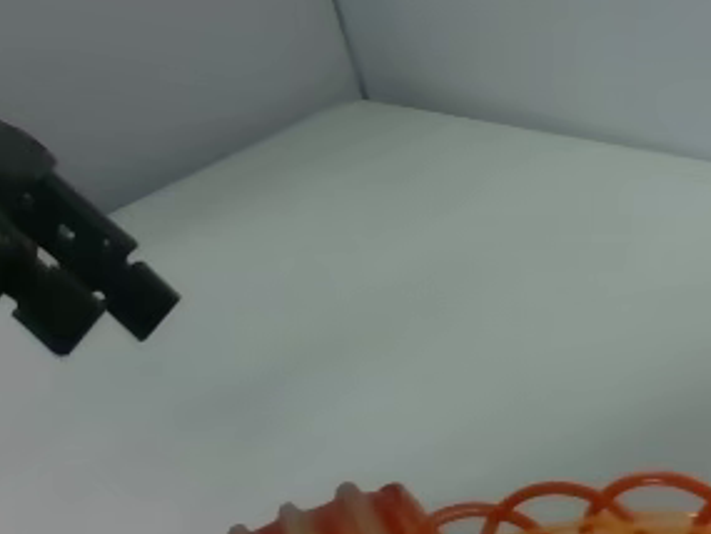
Prompt: How far is the surface at (677, 240) from the surface at (545, 131), in metres? Just the number.
Response: 0.215

Prompt: How far is the surface at (93, 103) from the surface at (647, 300), in metres? Just the number.
Response: 0.488

Prompt: How far is the surface at (145, 393) from the surface at (38, 490), in metres? Just the number.
Response: 0.079

Prompt: Answer this for the image: the surface at (343, 66) closer to the camera than the surface at (38, 490)? (yes/no)
Response: No.

Prompt: Tell me how much more distant the surface at (93, 103) is than the surface at (677, 240). (Unit: metres) Just the number.
Response: 0.320

Prompt: Which is farther out, the surface at (545, 131) or the surface at (145, 393)?
Response: surface at (545, 131)

Prompt: Estimate depth: the surface at (647, 300). (Unit: metres) Just the number.
Response: 0.645

